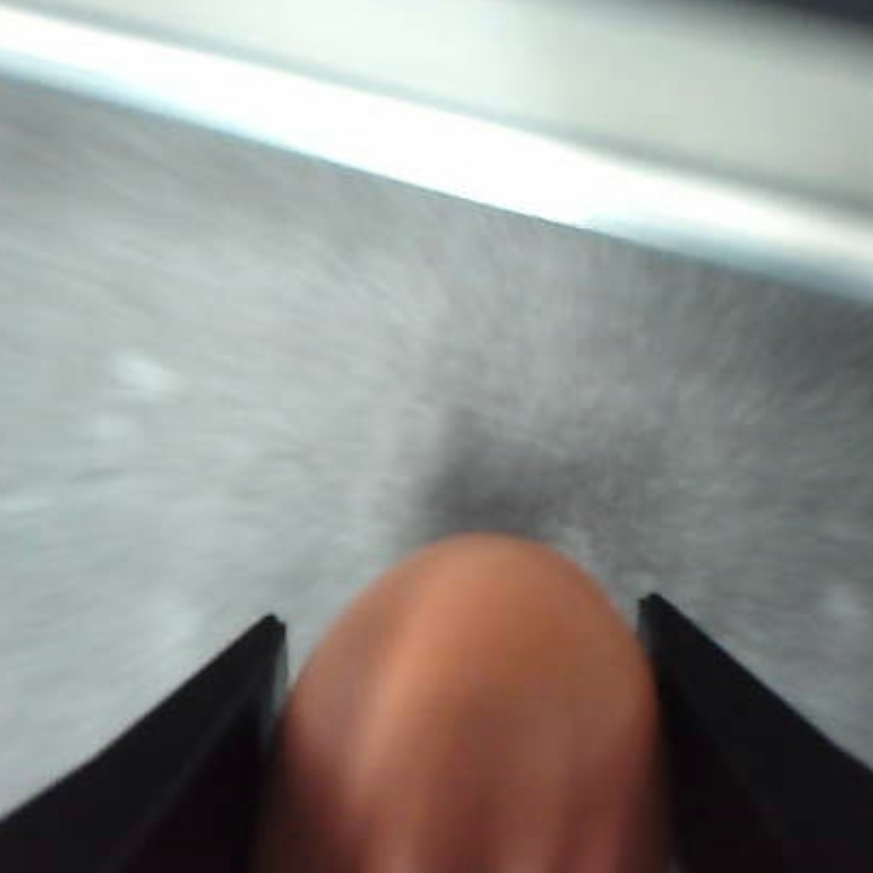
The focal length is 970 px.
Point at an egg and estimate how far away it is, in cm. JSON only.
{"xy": [468, 768], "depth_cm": 8.0}
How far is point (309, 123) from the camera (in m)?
0.138
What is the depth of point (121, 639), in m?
0.161
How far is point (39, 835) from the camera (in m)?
0.074
